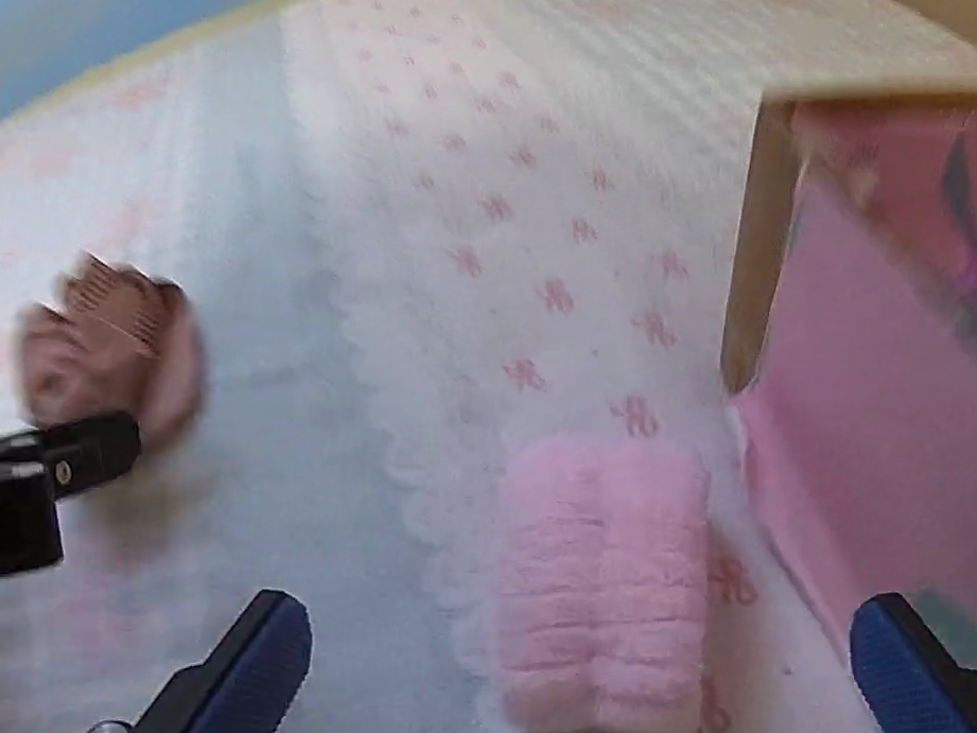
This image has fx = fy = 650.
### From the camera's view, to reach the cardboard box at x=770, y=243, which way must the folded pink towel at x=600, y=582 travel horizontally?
right

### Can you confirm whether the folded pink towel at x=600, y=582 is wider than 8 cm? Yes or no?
no

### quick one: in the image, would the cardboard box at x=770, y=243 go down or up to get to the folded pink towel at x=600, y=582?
down

